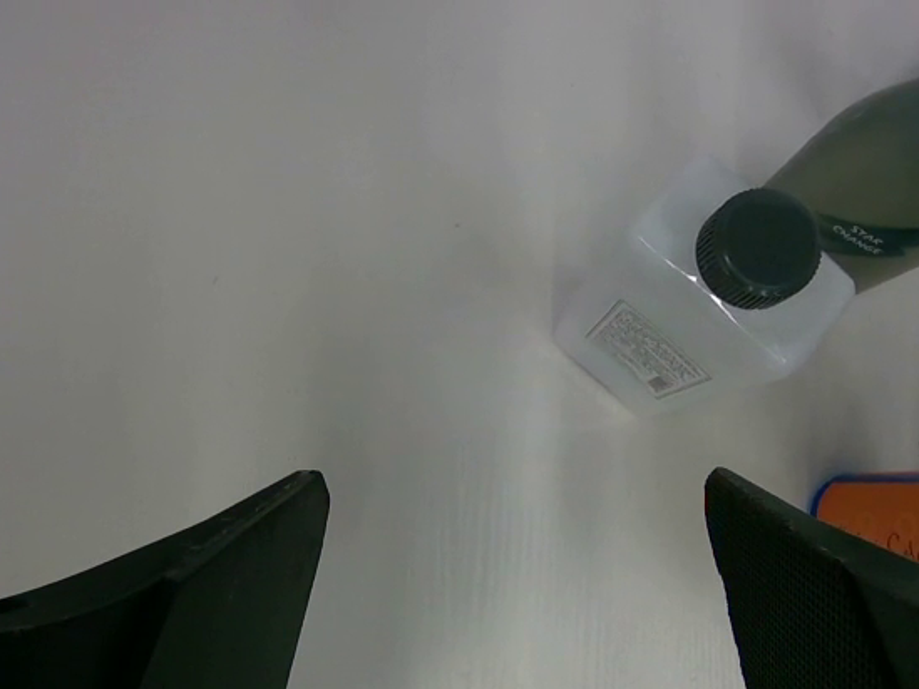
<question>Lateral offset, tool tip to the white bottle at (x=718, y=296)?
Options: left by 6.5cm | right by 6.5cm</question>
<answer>right by 6.5cm</answer>
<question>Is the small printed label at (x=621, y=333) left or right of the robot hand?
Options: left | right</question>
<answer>right</answer>
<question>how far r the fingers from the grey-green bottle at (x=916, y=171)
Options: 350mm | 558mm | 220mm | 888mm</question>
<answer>220mm</answer>
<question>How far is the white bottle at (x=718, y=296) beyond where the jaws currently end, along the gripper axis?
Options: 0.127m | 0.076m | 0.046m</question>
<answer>0.076m</answer>
